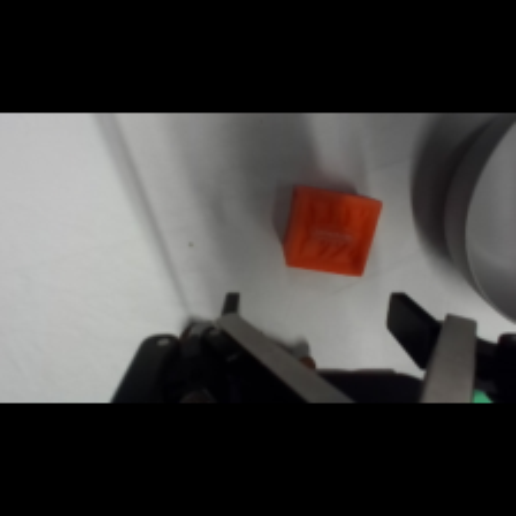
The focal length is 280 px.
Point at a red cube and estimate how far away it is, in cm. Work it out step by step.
Location: (332, 231)
Endpoints: (322, 270), (336, 193)
Span in the image = sqrt((336 - 322)^2 + (270 - 193)^2) = 78 px
Physical span ≈ 5.4 cm
Depth = focal length * physical span / span in the image = 280 * 5.4 / 78 = 19.4 cm
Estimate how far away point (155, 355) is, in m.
0.09
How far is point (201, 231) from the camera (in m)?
0.24
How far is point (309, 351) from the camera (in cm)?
27.4
